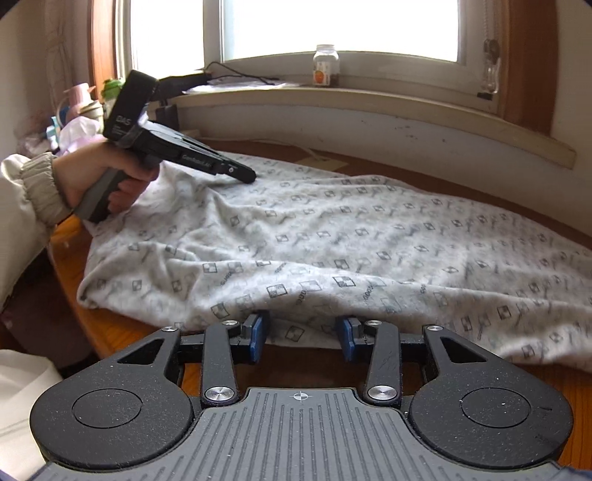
Q1. I'd like the distance from the camera to the surface at x=412, y=284.
A1. 136 mm.

Q2. what depth is the surface at x=72, y=161 at
A2. 217 mm.

Q3. What's the range from the camera to the surface at x=356, y=221?
A3. 248 mm.

Q4. From the surface at x=72, y=161, how far is the surface at x=232, y=61?
A4. 504 mm.

